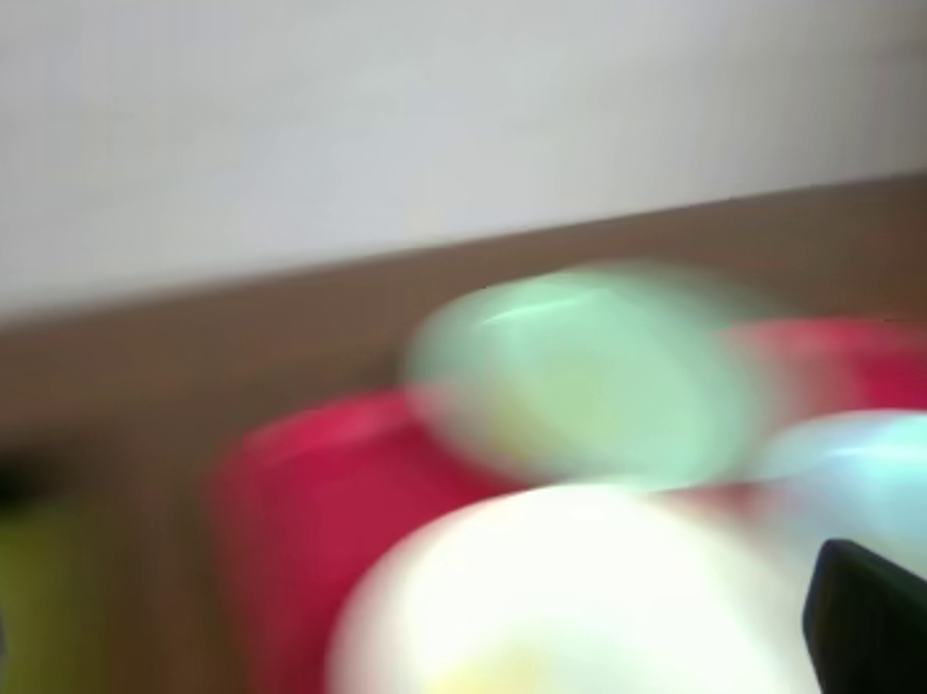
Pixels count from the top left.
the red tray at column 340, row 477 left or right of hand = Left
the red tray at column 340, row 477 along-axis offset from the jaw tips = 25.4 cm
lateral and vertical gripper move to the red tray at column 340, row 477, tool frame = Left 3.3 cm, then down 18.4 cm
